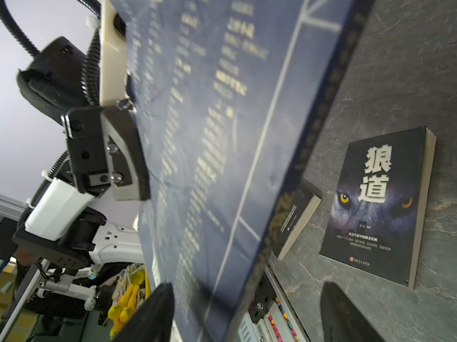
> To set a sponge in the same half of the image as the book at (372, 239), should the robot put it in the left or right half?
right
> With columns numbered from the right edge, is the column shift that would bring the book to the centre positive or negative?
positive
